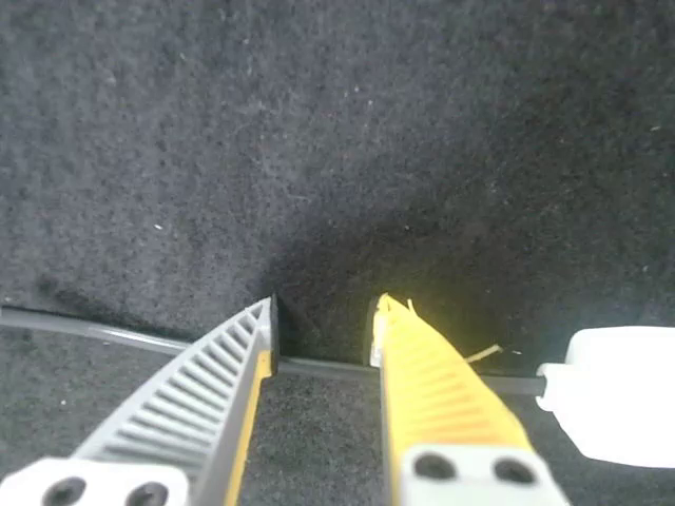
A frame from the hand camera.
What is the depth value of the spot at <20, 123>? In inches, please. 4.1 inches
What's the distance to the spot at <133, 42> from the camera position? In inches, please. 3.8 inches
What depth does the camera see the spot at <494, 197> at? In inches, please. 4.2 inches
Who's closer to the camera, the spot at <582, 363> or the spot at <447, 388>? the spot at <447, 388>
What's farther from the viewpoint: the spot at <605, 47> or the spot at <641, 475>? the spot at <641, 475>
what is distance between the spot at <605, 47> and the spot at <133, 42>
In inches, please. 3.8 inches
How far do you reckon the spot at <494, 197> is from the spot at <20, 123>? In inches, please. 4.1 inches
